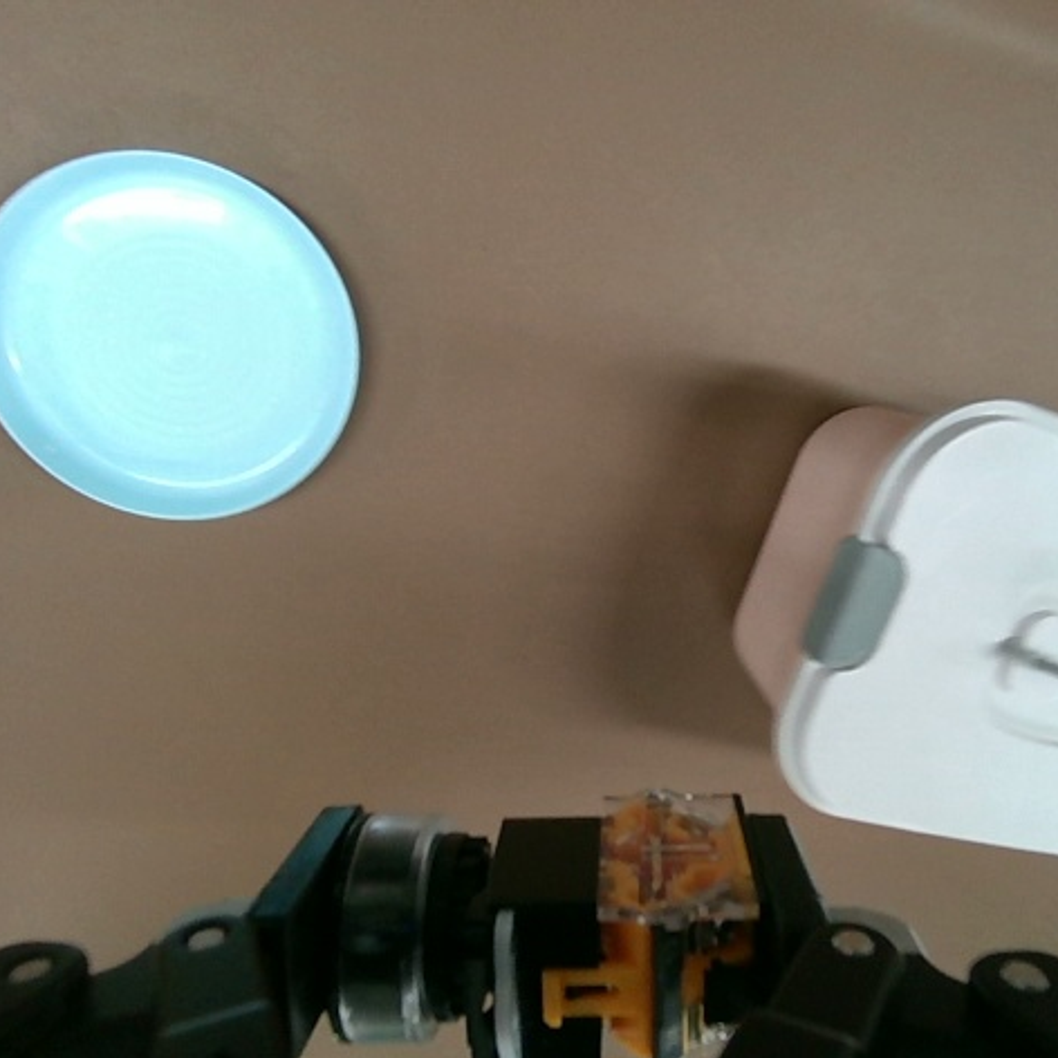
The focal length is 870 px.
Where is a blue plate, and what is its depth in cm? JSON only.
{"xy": [164, 332], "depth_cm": 45.2}
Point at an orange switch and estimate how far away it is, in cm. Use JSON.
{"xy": [662, 877], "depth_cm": 13.0}
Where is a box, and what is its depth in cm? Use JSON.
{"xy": [1038, 626], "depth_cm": 46.3}
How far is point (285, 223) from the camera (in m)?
0.442
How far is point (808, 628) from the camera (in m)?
0.440
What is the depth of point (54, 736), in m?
0.510
